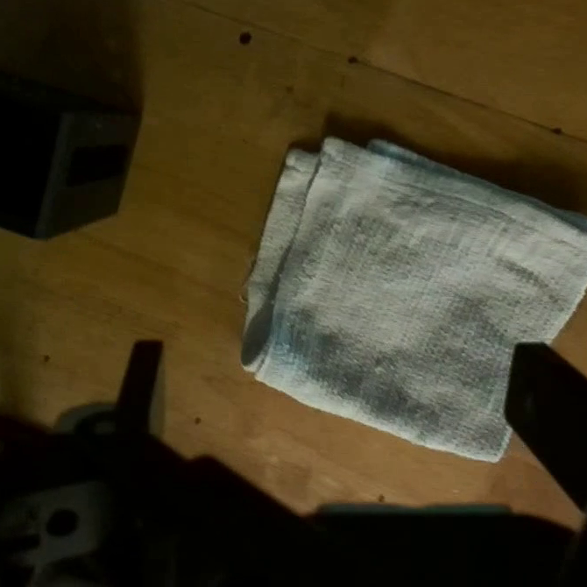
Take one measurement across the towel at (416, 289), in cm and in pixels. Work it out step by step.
Real span ≈ 19.0 cm
Edge pixels: (366, 424), (461, 172)
Span in the image = √((461 − 366)² + (424 − 172)²) = 269 px
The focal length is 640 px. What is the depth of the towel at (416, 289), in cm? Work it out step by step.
Distance = focal length × real span / span in the image = 640 × 19.0 / 269 = 45.2 cm
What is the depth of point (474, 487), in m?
0.503
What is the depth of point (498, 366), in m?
0.440
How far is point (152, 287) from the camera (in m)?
0.517
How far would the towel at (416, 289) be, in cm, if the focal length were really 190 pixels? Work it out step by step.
Distance = focal length × real span / span in the image = 190 × 19.0 / 269 = 13.4 cm
